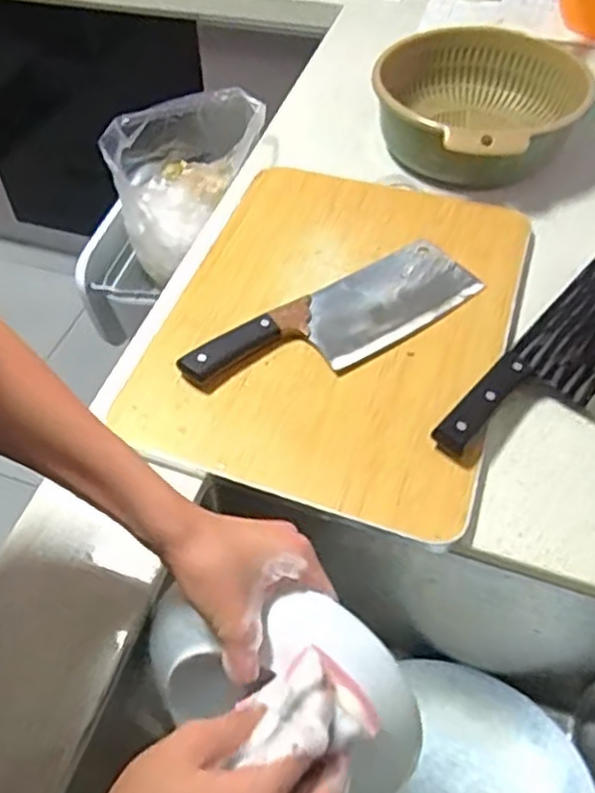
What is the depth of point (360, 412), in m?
0.650
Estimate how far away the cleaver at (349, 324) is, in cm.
63.7
